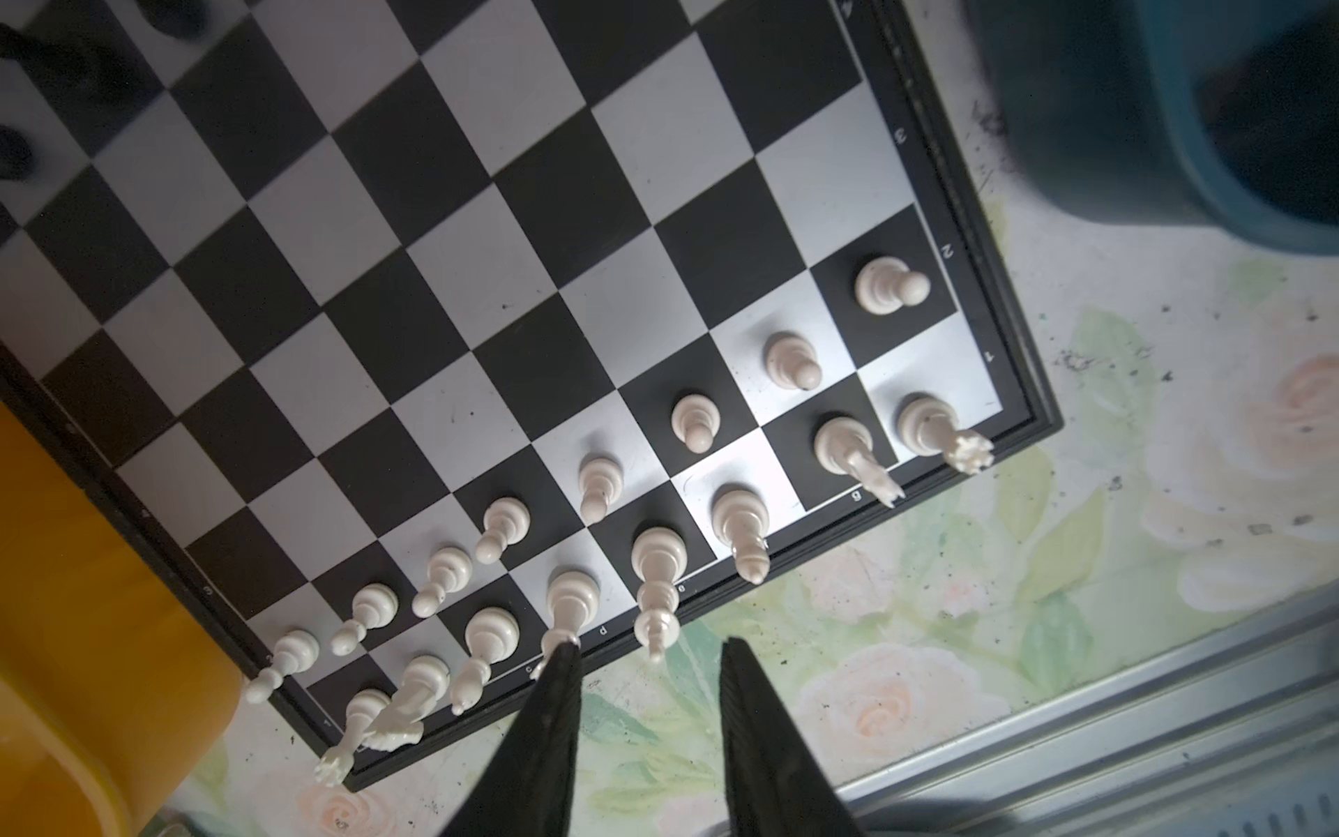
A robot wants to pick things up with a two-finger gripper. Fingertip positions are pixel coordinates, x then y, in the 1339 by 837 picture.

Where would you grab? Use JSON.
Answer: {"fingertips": [[294, 707], [297, 607]]}

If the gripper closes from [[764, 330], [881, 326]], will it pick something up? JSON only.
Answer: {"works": false, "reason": "finger_hits_object"}

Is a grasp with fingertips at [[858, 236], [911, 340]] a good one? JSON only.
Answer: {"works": true}

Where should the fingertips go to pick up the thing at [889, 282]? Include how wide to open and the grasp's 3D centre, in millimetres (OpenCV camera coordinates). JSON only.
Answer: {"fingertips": [[839, 273], [935, 297]], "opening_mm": 30, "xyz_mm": [72, -33, 143]}

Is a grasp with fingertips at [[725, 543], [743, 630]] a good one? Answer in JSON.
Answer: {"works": false, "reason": "finger_hits_object"}

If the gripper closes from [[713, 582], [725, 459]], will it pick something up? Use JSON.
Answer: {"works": false, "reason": "blocked"}

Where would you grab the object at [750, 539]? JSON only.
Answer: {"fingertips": [[688, 524], [795, 519]]}

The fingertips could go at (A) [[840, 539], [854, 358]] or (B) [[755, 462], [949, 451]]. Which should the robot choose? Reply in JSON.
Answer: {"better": "A", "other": "blocked"}

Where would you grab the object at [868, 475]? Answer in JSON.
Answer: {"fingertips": [[824, 498], [876, 402]]}

